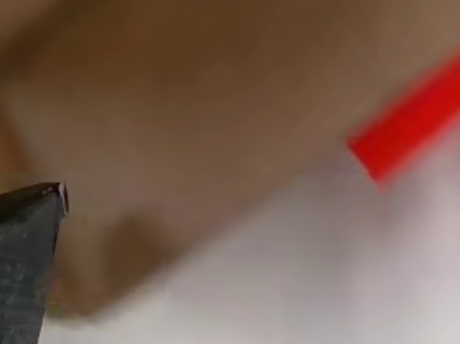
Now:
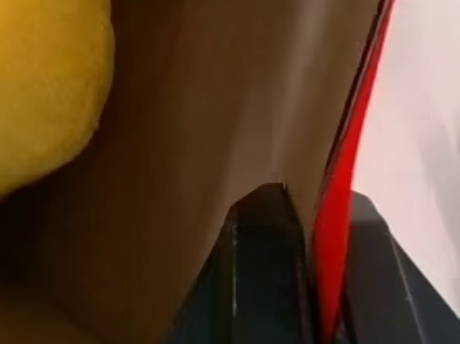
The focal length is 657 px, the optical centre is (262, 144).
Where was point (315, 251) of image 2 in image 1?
on the gripper
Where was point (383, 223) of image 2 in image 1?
on the gripper
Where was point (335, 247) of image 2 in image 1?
on the gripper
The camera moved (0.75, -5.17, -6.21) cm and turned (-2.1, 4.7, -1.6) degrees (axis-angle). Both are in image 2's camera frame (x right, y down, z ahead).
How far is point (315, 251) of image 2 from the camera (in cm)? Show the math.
Same point in image 1: it moves with the camera, so can't triangulate
Depth ~ 7.1 cm
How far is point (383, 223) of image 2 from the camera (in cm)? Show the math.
Same point in image 1: it moves with the camera, so can't triangulate
Depth ~ 7.7 cm
